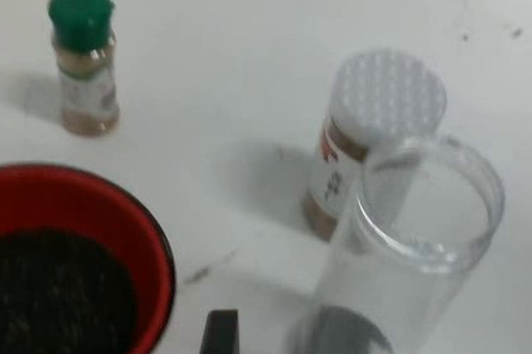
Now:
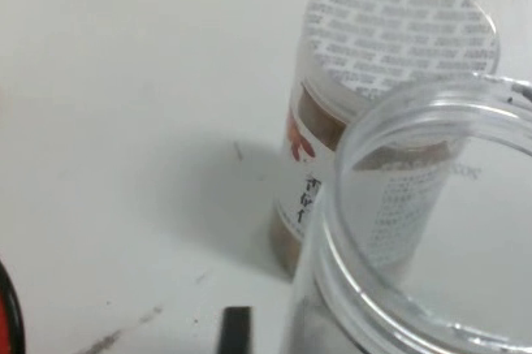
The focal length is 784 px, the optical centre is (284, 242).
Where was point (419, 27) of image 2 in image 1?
[400, 89]
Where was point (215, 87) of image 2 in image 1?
[262, 108]
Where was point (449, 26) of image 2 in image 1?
[417, 88]
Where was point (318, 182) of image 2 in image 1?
[339, 176]
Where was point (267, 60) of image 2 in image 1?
[297, 89]
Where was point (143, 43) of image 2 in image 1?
[212, 77]
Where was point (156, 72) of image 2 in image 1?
[222, 97]
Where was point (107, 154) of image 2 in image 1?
[194, 154]
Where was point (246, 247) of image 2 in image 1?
[287, 217]
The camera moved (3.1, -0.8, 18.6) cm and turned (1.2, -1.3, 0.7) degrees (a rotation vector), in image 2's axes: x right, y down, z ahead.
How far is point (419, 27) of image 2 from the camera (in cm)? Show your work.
Same point in image 1: (400, 89)
Lens distortion: small
Without the rotation = (400, 89) rotated by (-1.2, 1.3, -0.7) degrees = (416, 104)
Parallax in y = 104 - 27 = 77 px
Pixels from centre = 104 - 242 = -138 px
Depth = (focal length × move down - pixels from centre × move ahead) / parallax = (784 × (-0.8) - (-138) × 18.6) / 77 = (-627.2 - (-2566.8)) / 77 = 1939.6 / 77 = 25.2 cm
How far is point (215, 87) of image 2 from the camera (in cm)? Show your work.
Same point in image 1: (262, 108)
Lens distortion: small
Without the rotation = (262, 108) rotated by (-1.2, 1.3, -0.7) degrees = (278, 125)
Parallax in x = 278 - 215 = 63 px
Pixels from centre = 278 - 284 = -6 px
Depth = (focal length × move right - pixels from centre × move ahead) / parallax = (784 × 3.1 - (-6) × 18.6) / 63 = (2430.4 - (-111.6)) / 63 = 2542 / 63 = 40.3 cm
